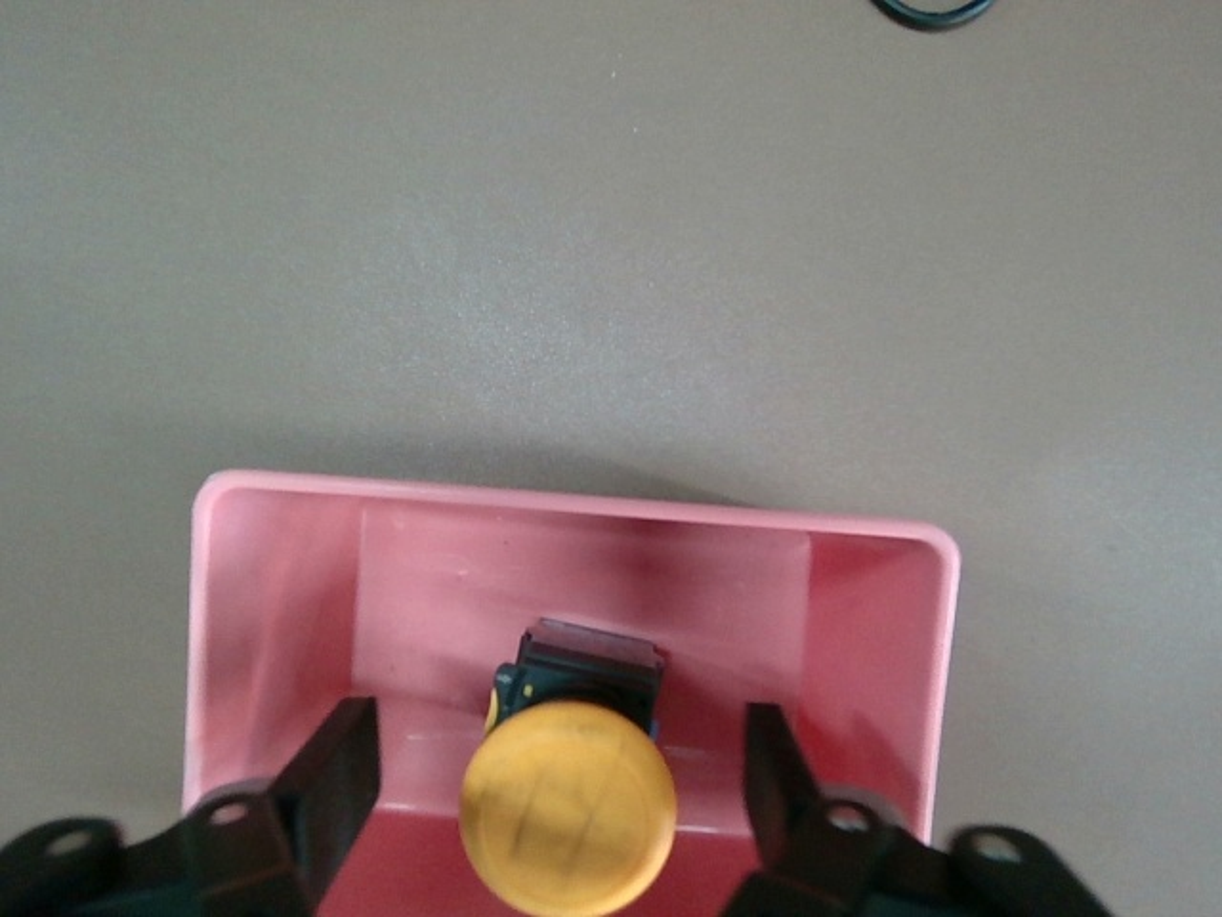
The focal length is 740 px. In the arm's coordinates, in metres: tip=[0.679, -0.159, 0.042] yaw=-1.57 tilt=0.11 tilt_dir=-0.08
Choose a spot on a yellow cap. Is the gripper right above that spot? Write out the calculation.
Yellow cap: at (566, 820)
Where the gripper would land: (567, 730)
Error right in the image ≈ 0.002 m
Error up in the image ≈ -0.001 m
Image right, in the arm's axes = (cos(yaw), sin(yaw)) = (cos(-1.57), sin(-1.57)) = (0.001, -1.000)
Image up, in the arm's axes = (-sin(yaw), cos(yaw)) = (1.000, 0.001)
Move = error right × image right + error up × image up = 0.002 × (0.001, -1.000) + (-0.001) × (1.000, 0.001) = (-0.001, -0.002) m
New position = tip + move = (0.679, -0.159) + (-0.001, -0.002) = (0.678, -0.161) m
Length of the move = √((-0.001)² + (-0.002)²) = 0.002 m
Lined up (within 0.02 m)? 0.002 < 0.02, so yes
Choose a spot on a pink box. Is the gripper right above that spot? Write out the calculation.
Pink box: at (337, 587)
Where the gripper would land: (567, 730)
Error right in the image ≈ -0.061 m
Error up in the image ≈ 0.028 m
Image right, in the arm's axes = (cos(yaw), sin(yaw)) = (cos(-1.57), sin(-1.57)) = (0.001, -1.000)
Image up, in the arm's axes = (-sin(yaw), cos(yaw)) = (1.000, 0.001)
Move = error right × image right + error up × image up = -0.061 × (0.001, -1.000) + 0.028 × (1.000, 0.001) = (0.028, 0.061) m
New position = tip + move = (0.679, -0.159) + (0.028, 0.061) = (0.707, -0.098) m
Length of the move = √(0.028² + 0.061²) = 0.067 m
Lined up (within 0.02 m)? 0.067 ≥ 0.02, so no
